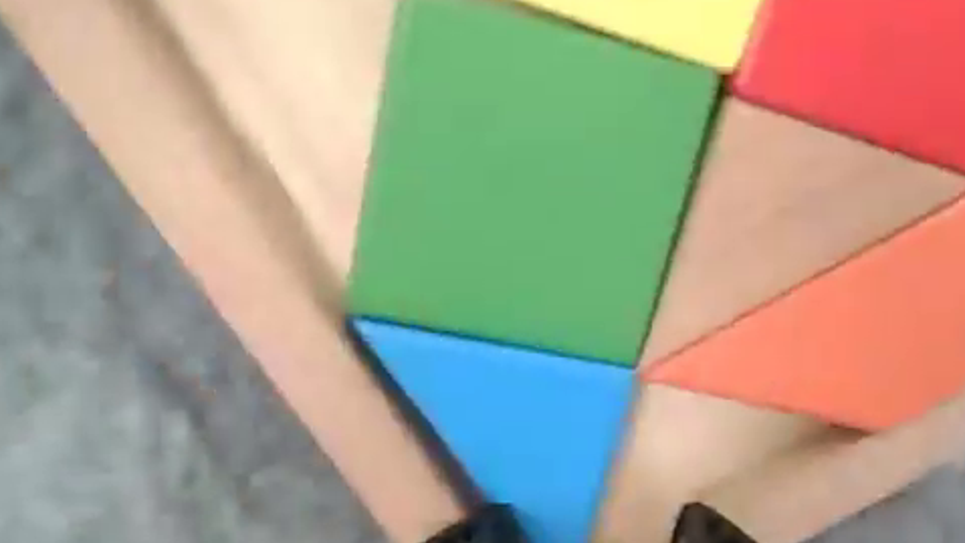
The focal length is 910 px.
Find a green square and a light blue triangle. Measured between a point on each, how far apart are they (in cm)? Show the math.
Green square: at (538, 142), depth ≈ 10.6 cm
Light blue triangle: at (527, 418), depth ≈ 11.9 cm
Offset in the image plane ≈ 3.3 cm
Depth offset = 11.9 - 10.6 = 1.3 cm
Distance = √(offset in the image plane² + depth offset²) = √(3.3² + 1.3²) = 3.5 cm
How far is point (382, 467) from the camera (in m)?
0.117
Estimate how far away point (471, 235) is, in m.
0.109
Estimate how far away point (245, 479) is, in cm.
11.5
